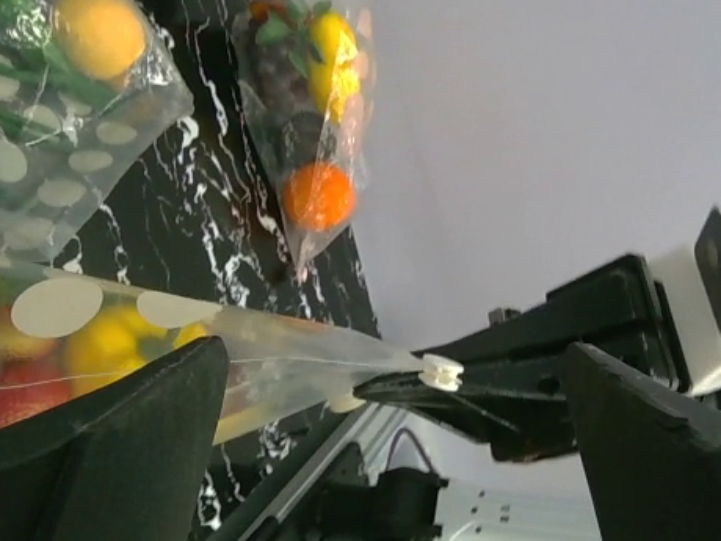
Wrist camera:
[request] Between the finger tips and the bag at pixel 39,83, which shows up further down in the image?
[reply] The finger tips.
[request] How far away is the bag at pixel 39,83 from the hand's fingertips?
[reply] 40 cm.
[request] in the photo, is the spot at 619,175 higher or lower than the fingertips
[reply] Higher.
